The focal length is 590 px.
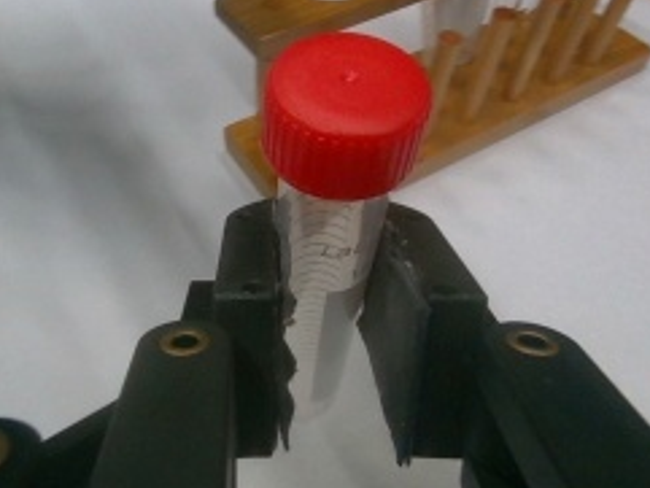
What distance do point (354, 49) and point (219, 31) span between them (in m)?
0.316

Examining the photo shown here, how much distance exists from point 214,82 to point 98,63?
7.1 centimetres

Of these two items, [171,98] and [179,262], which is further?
[171,98]

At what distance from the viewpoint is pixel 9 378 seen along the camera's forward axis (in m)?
0.211

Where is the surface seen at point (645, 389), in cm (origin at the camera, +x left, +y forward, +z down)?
(-11.8, 23.2, 5.4)

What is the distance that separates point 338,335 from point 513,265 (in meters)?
0.182

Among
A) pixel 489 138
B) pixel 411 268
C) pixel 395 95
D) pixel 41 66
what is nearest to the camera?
pixel 395 95

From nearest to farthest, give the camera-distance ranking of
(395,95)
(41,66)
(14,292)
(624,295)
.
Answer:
1. (395,95)
2. (14,292)
3. (624,295)
4. (41,66)

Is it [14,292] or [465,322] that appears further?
[14,292]

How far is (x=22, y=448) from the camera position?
5.4 centimetres

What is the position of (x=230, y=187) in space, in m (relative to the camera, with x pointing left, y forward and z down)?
(0.046, 0.277, -0.027)

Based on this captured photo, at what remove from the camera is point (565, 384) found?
2.57 inches

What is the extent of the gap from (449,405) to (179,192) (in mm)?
215

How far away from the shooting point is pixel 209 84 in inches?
12.63

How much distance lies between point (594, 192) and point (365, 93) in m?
0.262

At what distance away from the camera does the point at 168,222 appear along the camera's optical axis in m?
0.261

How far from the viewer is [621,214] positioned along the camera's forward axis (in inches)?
11.21

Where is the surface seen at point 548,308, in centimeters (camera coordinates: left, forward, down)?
(-9.0, 25.0, 2.6)

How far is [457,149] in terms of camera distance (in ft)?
0.944

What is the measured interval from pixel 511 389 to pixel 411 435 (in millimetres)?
22

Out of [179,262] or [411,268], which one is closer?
[411,268]

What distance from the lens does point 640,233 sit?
279mm

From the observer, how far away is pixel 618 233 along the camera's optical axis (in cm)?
27.8
